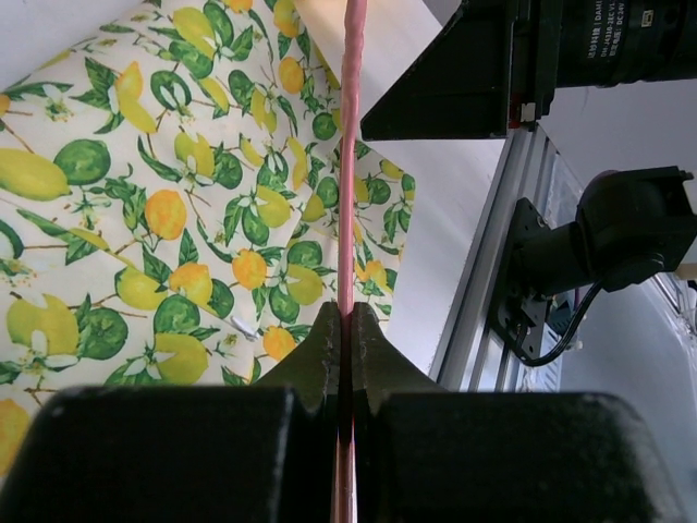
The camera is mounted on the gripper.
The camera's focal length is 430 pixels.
**Pixel (586, 69) and pixel (535, 229): which of them is farther from the lens?
(1) pixel (535, 229)
(2) pixel (586, 69)**
(1) pixel (535, 229)

**Pixel (156, 55) and pixel (49, 277): which of them is farther from the lens?
(1) pixel (49, 277)
(2) pixel (156, 55)**
(2) pixel (156, 55)

**Pixel (25, 173) and pixel (205, 329): which of them is farther from the lens?
(1) pixel (205, 329)
(2) pixel (25, 173)**
(1) pixel (205, 329)

**Please tell me the depth of pixel (478, 26) as seen from the camera.
(1) 20.3cm
(2) 43.3cm**
(1) 20.3cm

**Determine the distance from pixel (49, 277) to pixel (478, 26).
(1) 21.1cm
(2) 33.7cm
(3) 13.2cm**
(1) 21.1cm

**How far do you reckon pixel (205, 329) is from pixel (535, 229)?
(1) 128.8cm
(2) 72.1cm
(3) 40.3cm**
(3) 40.3cm

**Estimate the distance that separates pixel (25, 173) and pixel (586, 69).
(1) 8.2cm
(2) 14.4cm
(3) 4.7cm
(4) 25.1cm**
(4) 25.1cm

